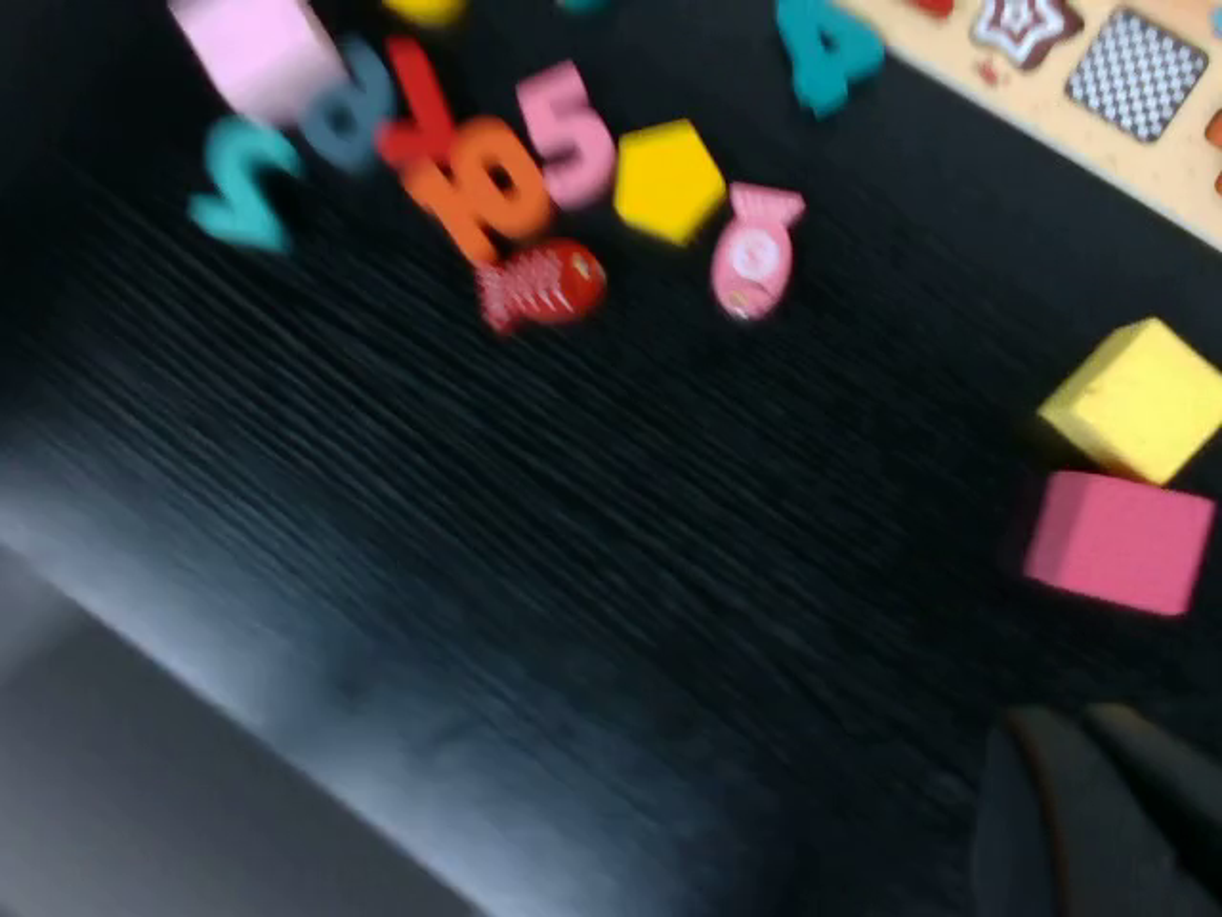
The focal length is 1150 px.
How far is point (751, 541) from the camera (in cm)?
38.0
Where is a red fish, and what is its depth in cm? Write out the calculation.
Location: (548, 285)
Opposite edges: (479, 297), (603, 273)
Size in pixels = √((603 − 479)² + (297 − 273)²) = 126 px
Physical size ≈ 4.2 cm
Distance from the camera = focal length × physical size / size in pixels = 1150 × 4.2 / 126 = 38.3 cm
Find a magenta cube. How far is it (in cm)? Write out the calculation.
Location: (1117, 539)
Opposite edges: (1103, 598), (1134, 482)
Size in pixels = √((1134 − 1103)² + (598 − 482)²) = 120 px
Physical size ≈ 3.6 cm
Distance from the camera = focal length × physical size / size in pixels = 1150 × 3.6 / 120 = 34.5 cm
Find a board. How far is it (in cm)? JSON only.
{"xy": [1114, 81], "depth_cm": 36.3}
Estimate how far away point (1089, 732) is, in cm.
10.7
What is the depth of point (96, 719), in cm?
40.9
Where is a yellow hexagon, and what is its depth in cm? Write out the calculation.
Location: (669, 186)
Opposite edges: (617, 182), (724, 182)
Size in pixels = 724 − 617 = 107 px
Physical size ≈ 3.4 cm
Distance from the camera = focal length × physical size / size in pixels = 1150 × 3.4 / 107 = 36.5 cm
